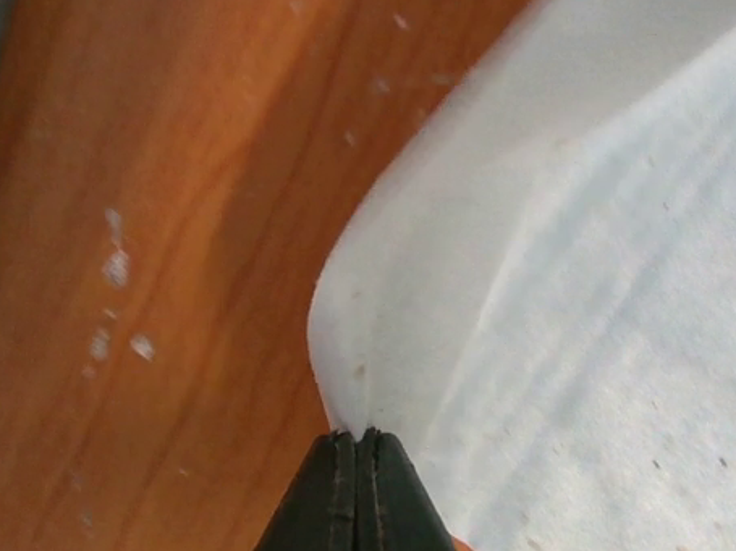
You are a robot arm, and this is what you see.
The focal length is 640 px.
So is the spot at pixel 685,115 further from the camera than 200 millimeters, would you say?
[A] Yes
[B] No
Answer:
B
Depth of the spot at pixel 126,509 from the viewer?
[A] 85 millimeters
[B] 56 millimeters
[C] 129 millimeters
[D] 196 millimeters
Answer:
C
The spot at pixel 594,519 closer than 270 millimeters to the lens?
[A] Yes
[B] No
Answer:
A
